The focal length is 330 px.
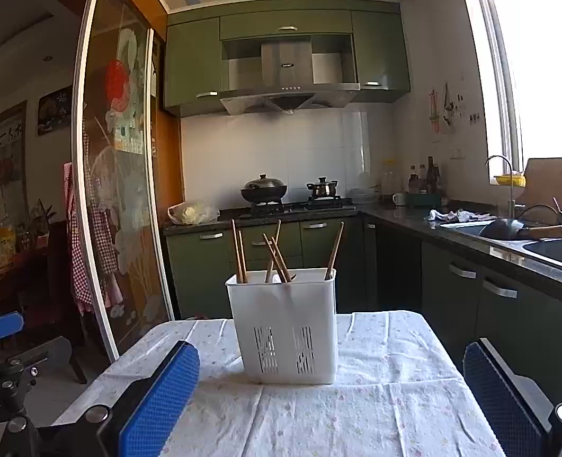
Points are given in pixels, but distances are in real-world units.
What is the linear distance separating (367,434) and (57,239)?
181.8cm

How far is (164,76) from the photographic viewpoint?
2.070 metres

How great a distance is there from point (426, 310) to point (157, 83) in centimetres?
217.4

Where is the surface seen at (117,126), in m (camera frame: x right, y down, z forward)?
(-0.860, -0.535, 1.490)

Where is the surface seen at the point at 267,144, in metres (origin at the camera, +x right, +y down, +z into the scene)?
(-0.118, -0.655, 2.522)

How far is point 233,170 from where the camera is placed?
2.539 meters

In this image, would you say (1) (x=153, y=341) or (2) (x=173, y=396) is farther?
(1) (x=153, y=341)

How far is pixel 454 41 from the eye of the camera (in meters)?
1.512

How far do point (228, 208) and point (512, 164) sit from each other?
2.012 metres

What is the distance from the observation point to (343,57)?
2312 millimetres

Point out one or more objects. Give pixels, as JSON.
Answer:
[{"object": "chopsticks", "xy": [274, 253]}]

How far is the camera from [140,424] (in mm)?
73

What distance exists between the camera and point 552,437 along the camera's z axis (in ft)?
0.150

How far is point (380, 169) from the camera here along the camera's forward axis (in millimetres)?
2563

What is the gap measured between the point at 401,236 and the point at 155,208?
148.2 centimetres

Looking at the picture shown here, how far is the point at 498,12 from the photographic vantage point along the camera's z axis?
3.905 feet

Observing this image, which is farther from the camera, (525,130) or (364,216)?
(364,216)

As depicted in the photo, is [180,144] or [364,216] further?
[180,144]
